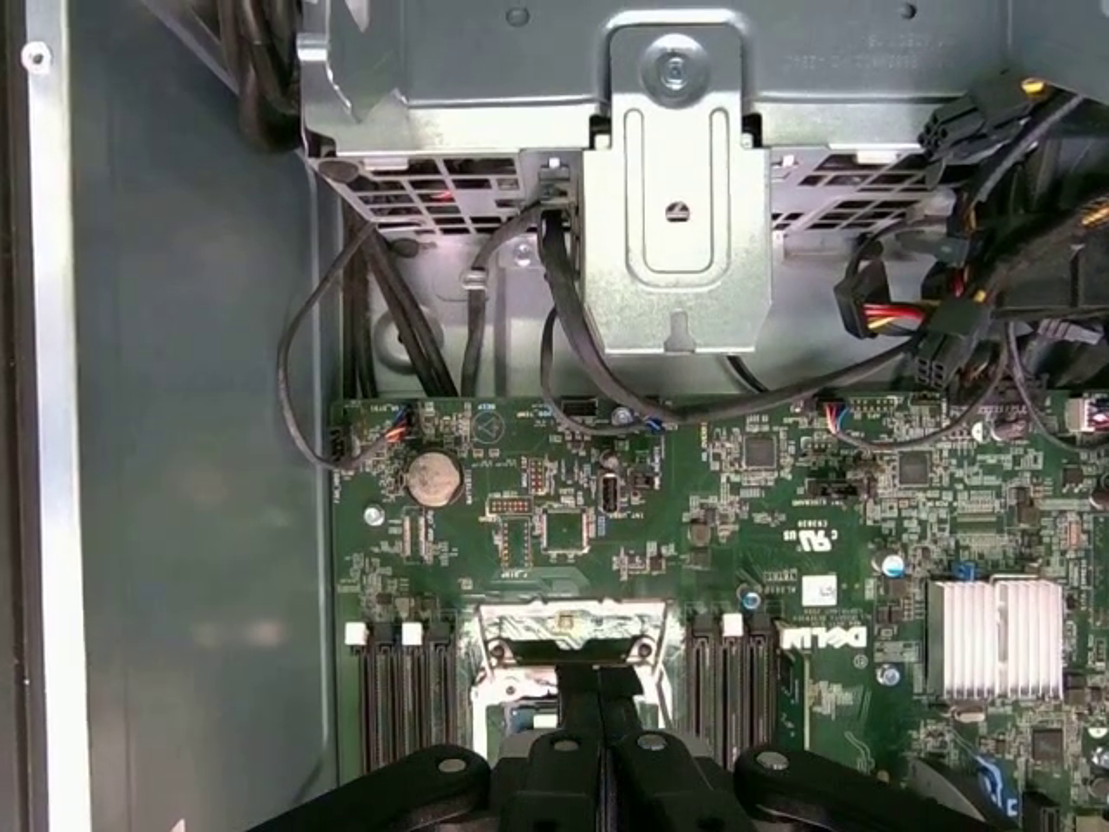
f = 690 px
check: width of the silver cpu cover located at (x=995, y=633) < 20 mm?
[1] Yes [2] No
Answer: 2
